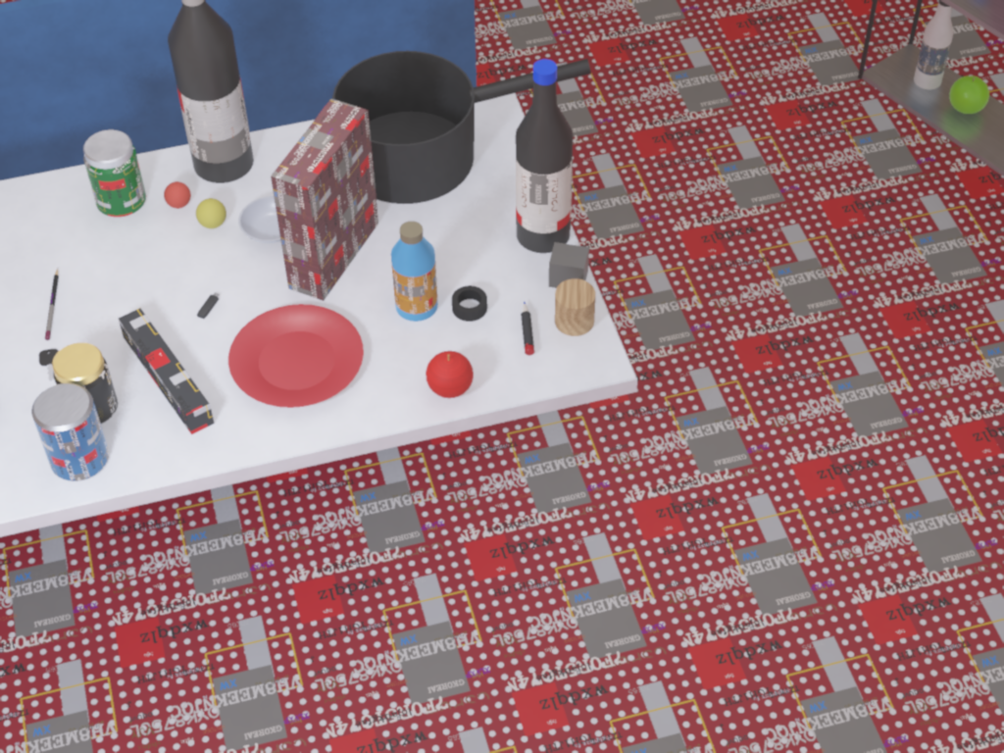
Question: How far is the jar at (x=114, y=174) to the spot at (x=999, y=493) (feet)? Just the number.
Answer: 5.5

Question: Does the jar at (x=114, y=174) lie farther from the camera than the spot at (x=882, y=29)?
Answer: nope

Question: Give me the range from the camera to the can at (x=70, y=431). In feet, please. Just the number.
Answer: 6.7

Question: What is the distance between the camera and the ball at (x=176, y=194) (feet)? Just the number.
Answer: 7.9

Question: What's the depth to the marker at (x=527, y=330) (feet)? Just the number.
Answer: 7.4

Question: camera to the spot at (x=265, y=485) distance pls
In feet, please. Just the number.
Answer: 10.2

Question: What's the camera depth reading for the spot at (x=459, y=167) (feet)? Just the number.
Answer: 8.0

Question: Of the spot at (x=999, y=493) and the spot at (x=755, y=177), which sits deeper in the scene?
Answer: spot at (x=755, y=177)

